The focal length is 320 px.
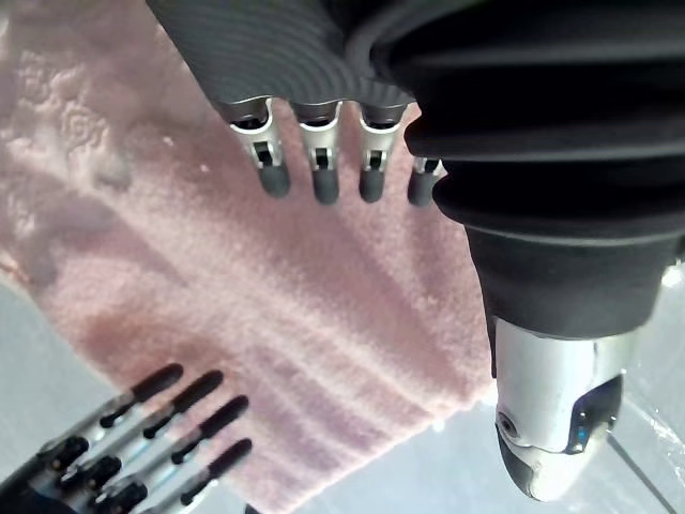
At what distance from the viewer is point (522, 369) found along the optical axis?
7.3cm

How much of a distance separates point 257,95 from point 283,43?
0.85 inches

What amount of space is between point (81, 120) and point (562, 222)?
282 mm

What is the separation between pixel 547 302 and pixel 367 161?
122mm

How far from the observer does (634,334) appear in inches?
2.53

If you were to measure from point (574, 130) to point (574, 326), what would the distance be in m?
0.036

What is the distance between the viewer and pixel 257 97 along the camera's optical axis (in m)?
0.091

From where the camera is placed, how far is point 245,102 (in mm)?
91

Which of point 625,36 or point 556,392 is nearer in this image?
point 625,36

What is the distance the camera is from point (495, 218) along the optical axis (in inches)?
2.19

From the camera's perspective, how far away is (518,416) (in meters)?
0.073

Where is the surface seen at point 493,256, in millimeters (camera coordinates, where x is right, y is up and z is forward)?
(28, 2, 64)

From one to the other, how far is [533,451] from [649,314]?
0.124 feet

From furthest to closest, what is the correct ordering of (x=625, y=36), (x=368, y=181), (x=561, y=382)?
(x=368, y=181) → (x=561, y=382) → (x=625, y=36)

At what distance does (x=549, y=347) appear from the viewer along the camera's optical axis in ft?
0.220

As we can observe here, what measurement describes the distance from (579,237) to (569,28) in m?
0.027

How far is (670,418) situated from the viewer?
0.904 ft

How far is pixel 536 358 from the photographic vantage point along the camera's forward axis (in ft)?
0.229

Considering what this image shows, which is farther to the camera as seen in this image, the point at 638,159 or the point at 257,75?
the point at 257,75

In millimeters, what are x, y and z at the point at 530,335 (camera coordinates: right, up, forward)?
(37, -15, 68)

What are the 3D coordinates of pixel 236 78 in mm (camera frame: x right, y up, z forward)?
(-28, 45, 78)

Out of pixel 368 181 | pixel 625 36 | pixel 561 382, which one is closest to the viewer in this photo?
pixel 625 36

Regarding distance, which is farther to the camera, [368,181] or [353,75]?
[368,181]
